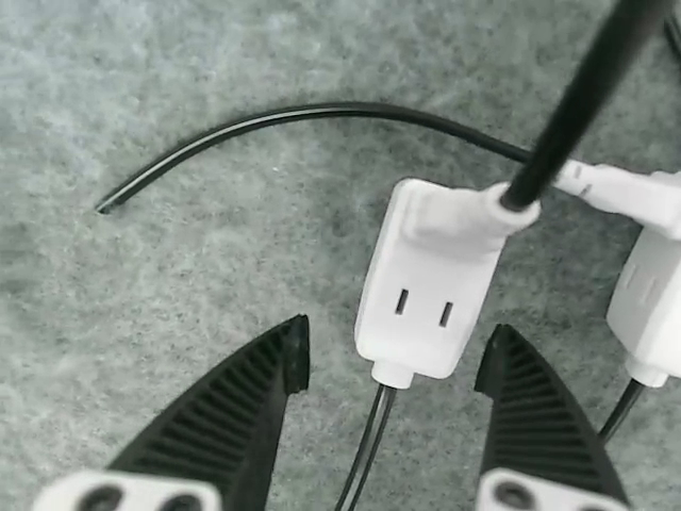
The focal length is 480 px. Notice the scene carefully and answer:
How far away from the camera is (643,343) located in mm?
124

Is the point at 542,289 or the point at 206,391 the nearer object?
the point at 206,391

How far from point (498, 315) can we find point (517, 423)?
5.9 cm

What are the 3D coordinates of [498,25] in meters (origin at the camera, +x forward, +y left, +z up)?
(0.128, -0.039, 0.061)

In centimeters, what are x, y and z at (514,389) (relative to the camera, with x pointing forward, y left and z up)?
(10.2, -3.4, -2.8)

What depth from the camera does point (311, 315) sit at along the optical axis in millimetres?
149

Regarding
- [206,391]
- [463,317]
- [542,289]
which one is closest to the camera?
[206,391]

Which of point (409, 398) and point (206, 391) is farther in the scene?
point (409, 398)

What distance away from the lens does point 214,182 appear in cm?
14.0

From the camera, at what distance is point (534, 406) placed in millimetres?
96

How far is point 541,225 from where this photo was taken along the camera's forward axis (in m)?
0.141

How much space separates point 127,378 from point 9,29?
0.352 ft

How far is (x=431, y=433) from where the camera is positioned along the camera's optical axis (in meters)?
0.159

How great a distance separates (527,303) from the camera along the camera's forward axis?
0.482ft

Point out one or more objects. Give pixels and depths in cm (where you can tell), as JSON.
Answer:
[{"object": "loose curved cord", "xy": [214, 139]}, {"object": "thick black cord", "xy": [581, 101]}, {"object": "thin lead", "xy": [366, 457], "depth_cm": 14.9}]

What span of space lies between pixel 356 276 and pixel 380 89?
5.4 cm

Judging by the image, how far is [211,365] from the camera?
15.4 cm
